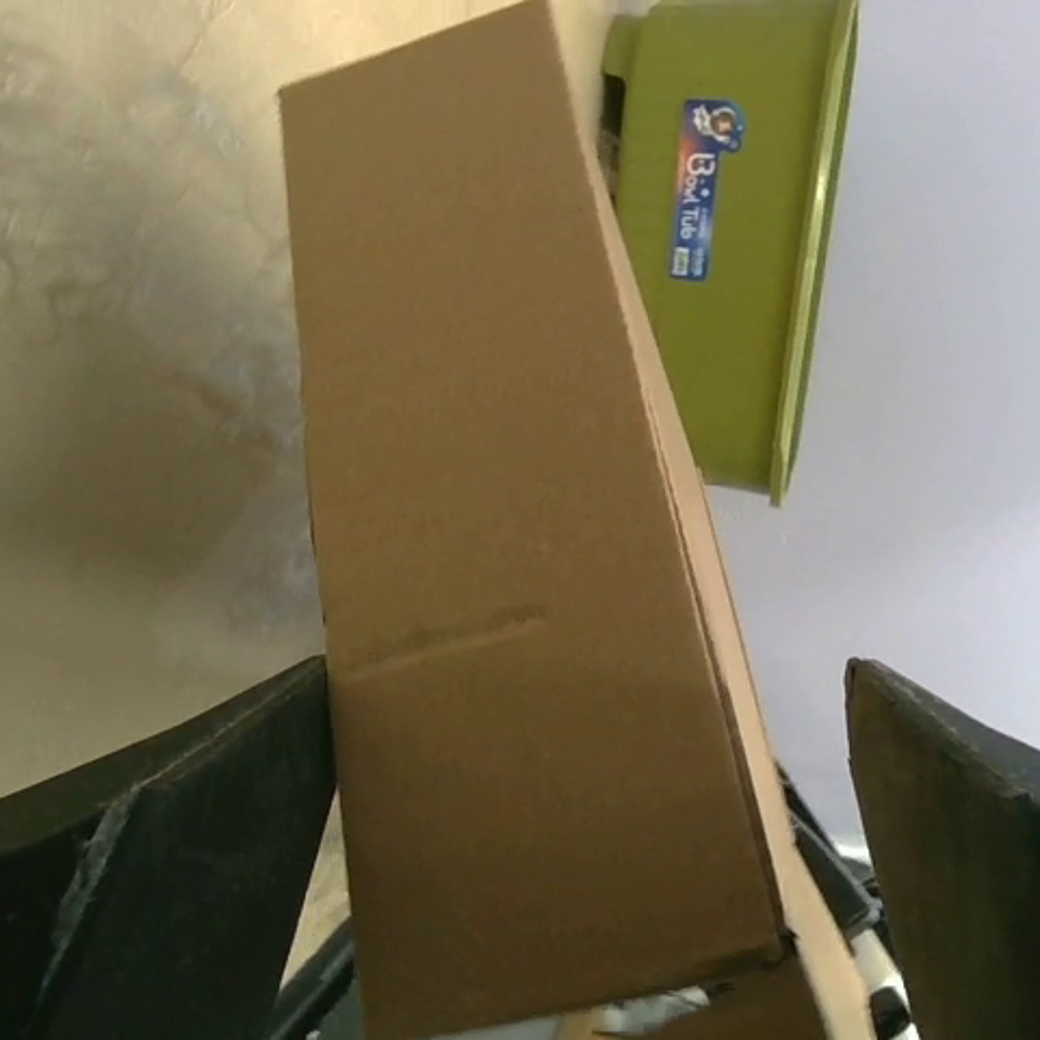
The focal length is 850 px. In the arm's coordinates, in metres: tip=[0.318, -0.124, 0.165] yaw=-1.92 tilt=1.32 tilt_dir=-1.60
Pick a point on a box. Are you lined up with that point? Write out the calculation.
Box: at (555, 770)
Where the gripper would land if lowered straight down: left of the image
Offset right in the image ≈ -0.025 m, ignoring height (the point only appears right of the landing spot because of the viewpoint)
Offset up in the image ≈ 0.002 m
Image right, in the arm's axes = (cos(yaw), sin(yaw)) = (cos(-1.92), sin(-1.92)) = (-0.342, -0.940)
Image up, in the arm's axes = (-sin(yaw), cos(yaw)) = (0.940, -0.342)
Move = offset right · image right + offset up · image up = -0.025 · (-0.342, -0.940) + 0.002 · (0.940, -0.342) = (0.010, 0.023) m
New position = tip + move = (0.318, -0.124) + (0.010, 0.023) = (0.328, -0.101) m
Length of the move = √(0.010² + 0.023²) = 0.025 m
Lined up (within 0.02 m)? 0.025 ≥ 0.02, so no
